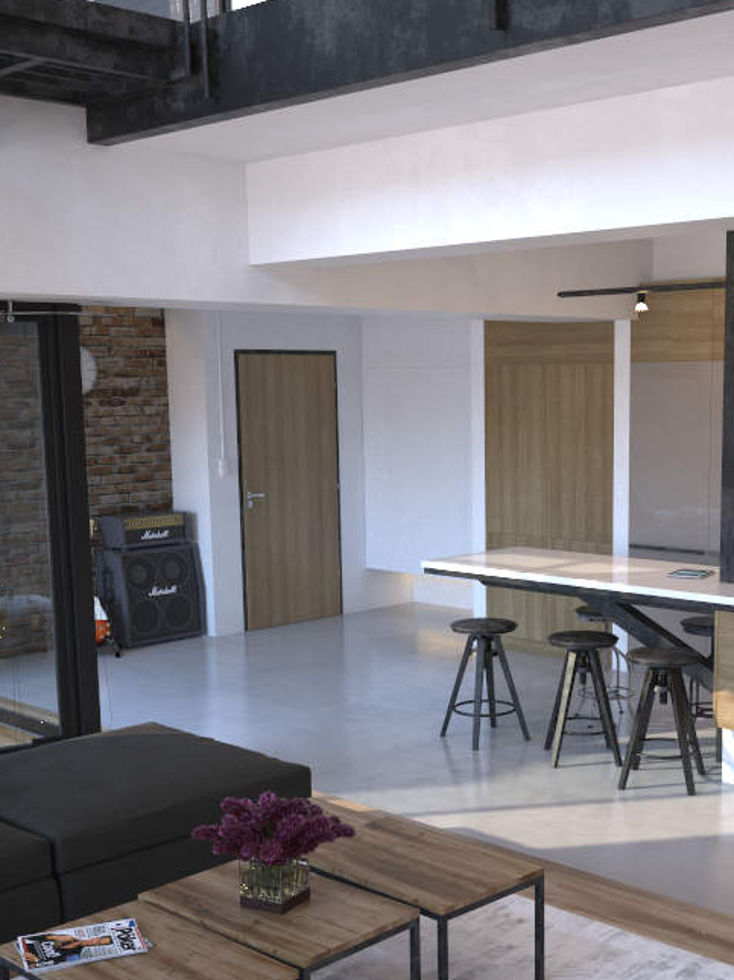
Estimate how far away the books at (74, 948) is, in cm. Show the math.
Edges: (20, 955), (141, 933)
Real size ≈ 29.7 cm
Apparent size = √((141 - 20)² + (955 - 933)²) = 123 px
Focal length ≈ 1350 px
Depth = focal length · real size / apparent size = 1350 · 29.7 / 123 = 326.0 cm
